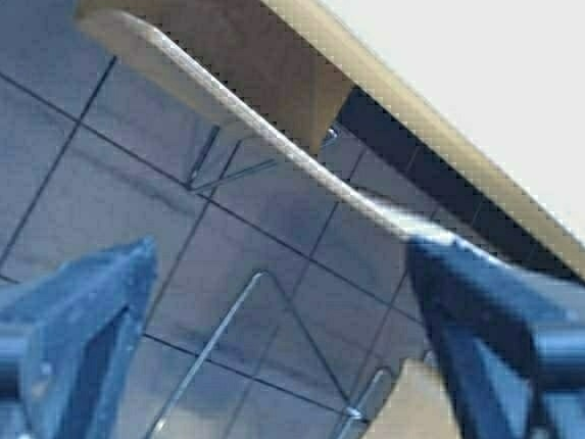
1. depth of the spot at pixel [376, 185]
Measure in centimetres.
~143cm
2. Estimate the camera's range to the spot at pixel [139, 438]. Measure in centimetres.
~123cm
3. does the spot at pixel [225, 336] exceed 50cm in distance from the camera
yes
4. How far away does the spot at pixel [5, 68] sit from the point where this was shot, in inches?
~40in
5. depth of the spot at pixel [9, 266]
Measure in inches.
~42in
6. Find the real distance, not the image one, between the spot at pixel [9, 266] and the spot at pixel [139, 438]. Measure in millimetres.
~403mm
